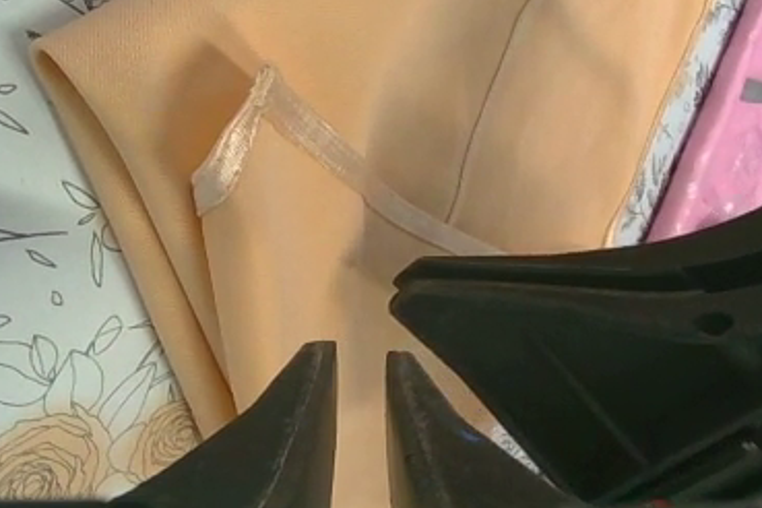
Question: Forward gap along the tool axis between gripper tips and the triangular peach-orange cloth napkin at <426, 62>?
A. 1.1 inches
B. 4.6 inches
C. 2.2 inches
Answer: B

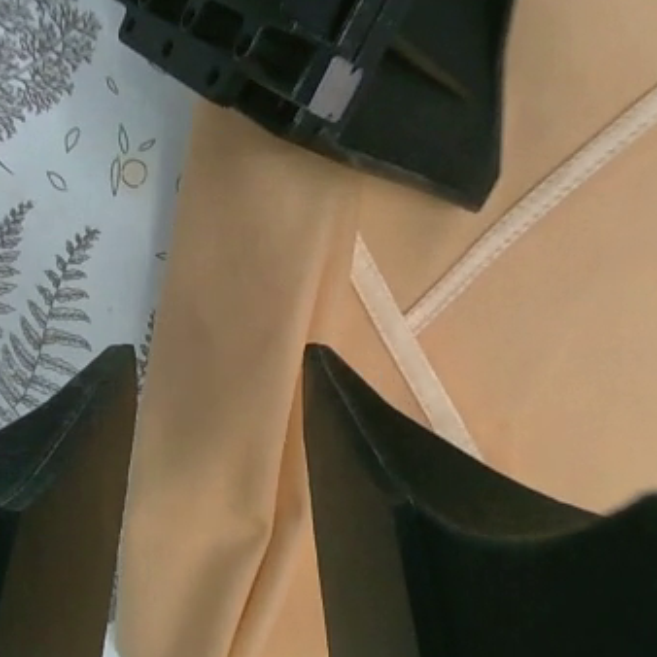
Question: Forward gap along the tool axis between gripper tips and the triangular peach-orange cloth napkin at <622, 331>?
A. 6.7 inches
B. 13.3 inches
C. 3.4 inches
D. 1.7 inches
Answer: D

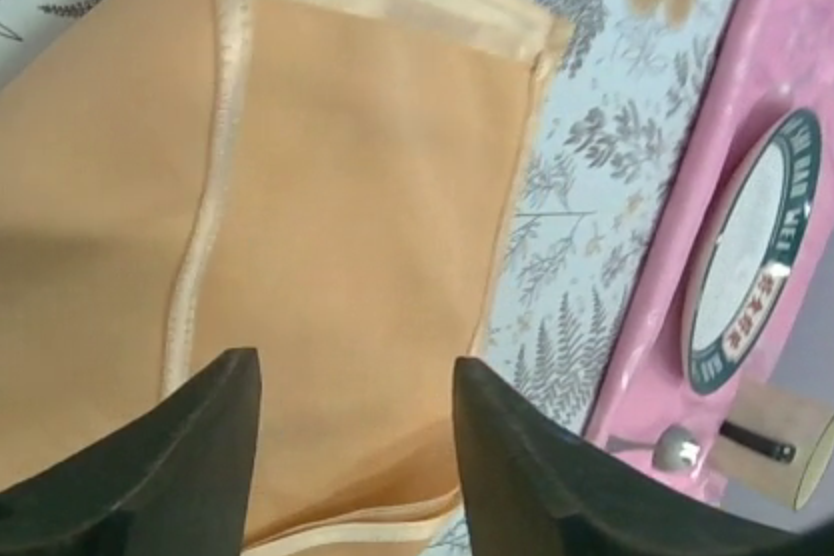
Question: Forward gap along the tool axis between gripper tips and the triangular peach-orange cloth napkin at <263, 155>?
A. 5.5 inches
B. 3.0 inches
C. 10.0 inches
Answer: B

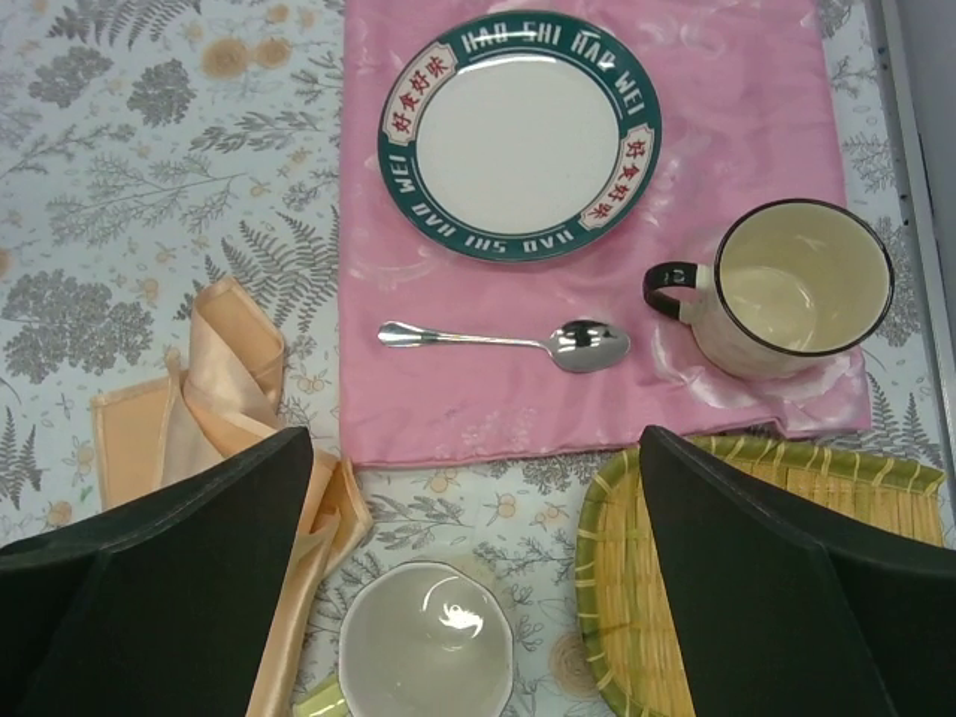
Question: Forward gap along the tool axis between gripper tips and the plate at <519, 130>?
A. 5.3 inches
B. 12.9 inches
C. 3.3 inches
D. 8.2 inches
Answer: B

